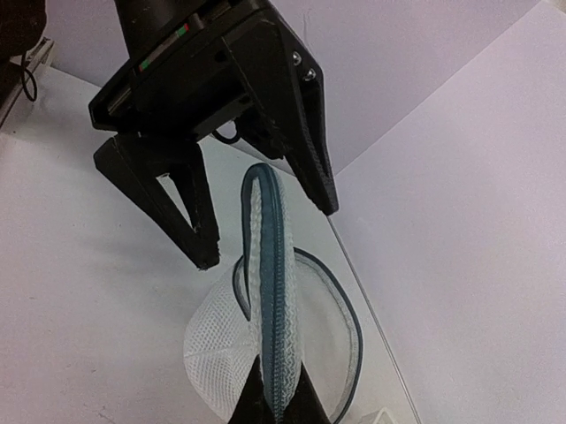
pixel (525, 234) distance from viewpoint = 49 centimetres
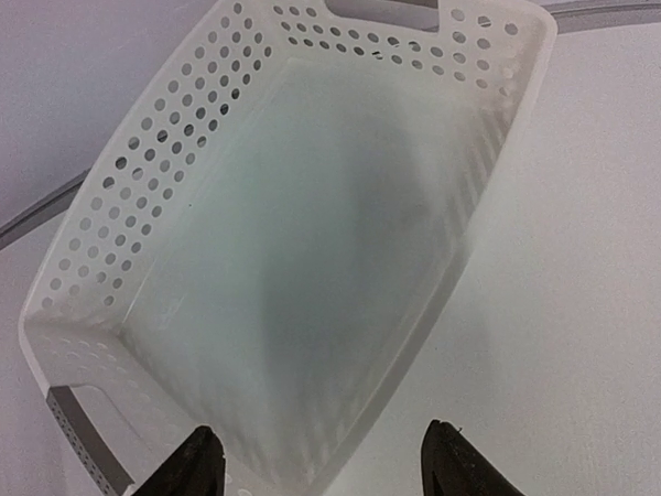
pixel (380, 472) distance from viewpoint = 17 centimetres
